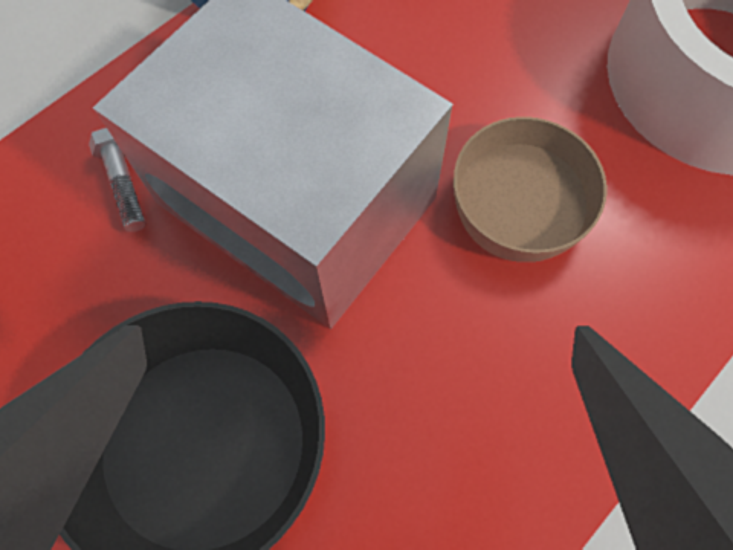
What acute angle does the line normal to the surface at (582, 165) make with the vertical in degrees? 78
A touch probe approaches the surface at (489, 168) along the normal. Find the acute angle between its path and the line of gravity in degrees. 0
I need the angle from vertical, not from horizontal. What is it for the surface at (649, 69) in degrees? 0
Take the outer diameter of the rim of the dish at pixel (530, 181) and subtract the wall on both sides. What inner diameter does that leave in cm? 5.6
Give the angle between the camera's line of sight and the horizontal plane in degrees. 69
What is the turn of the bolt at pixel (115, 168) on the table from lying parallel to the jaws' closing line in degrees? 67
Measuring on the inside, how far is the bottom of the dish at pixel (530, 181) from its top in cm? 1.4
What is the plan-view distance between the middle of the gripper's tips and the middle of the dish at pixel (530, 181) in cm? 10.1
